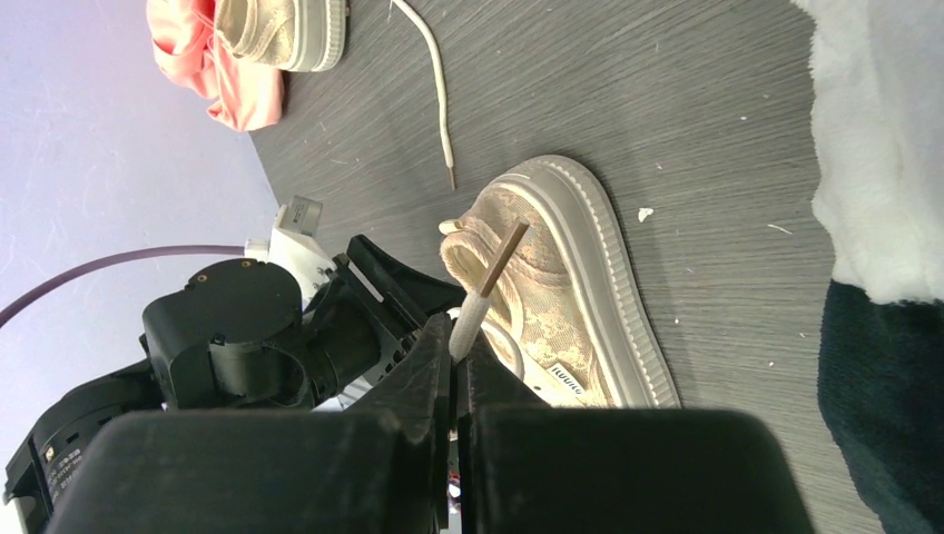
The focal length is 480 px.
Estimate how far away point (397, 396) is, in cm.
8.7
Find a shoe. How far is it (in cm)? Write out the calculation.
Pixel: (283, 33)
Endpoints: (217, 36), (344, 36)
Apparent size = 344 - 217 = 127 px
Actual size ≈ 9.5 cm
Distance = focal length * actual size / apparent size = 480 * 9.5 / 127 = 35.9 cm
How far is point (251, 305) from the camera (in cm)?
23.0
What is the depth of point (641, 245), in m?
0.265
